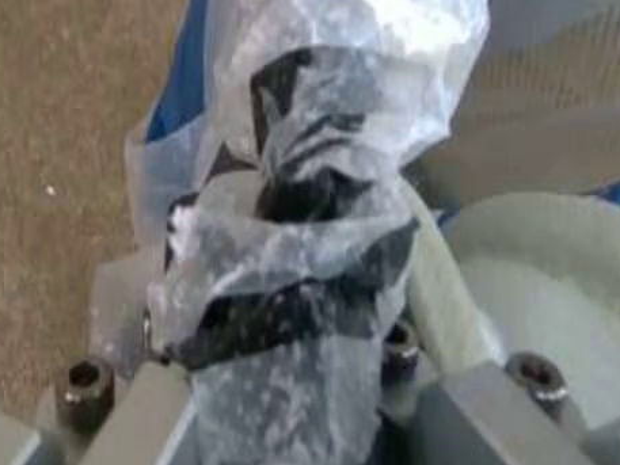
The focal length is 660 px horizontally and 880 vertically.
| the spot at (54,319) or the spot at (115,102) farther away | the spot at (115,102) |
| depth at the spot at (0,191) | 14.4 inches |
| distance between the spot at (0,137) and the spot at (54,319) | 3.7 inches |
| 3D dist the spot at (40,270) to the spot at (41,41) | 4.9 inches |
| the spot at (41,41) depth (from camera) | 16.3 inches |
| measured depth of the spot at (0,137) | 14.9 inches |
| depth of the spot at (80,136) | 15.8 inches |
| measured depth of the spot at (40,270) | 14.2 inches |
